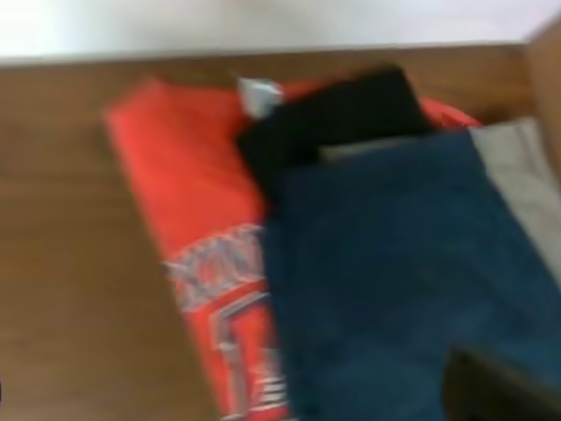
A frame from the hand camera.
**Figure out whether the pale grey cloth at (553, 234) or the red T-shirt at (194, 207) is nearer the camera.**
The red T-shirt is closest.

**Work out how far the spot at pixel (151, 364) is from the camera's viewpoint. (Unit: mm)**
It's roughly 340 mm from the lens.

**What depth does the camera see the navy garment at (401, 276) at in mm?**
I'd say 375 mm.

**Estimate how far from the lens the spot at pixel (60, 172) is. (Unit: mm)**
It's about 357 mm away.

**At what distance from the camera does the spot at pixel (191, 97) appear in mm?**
Close to 396 mm.

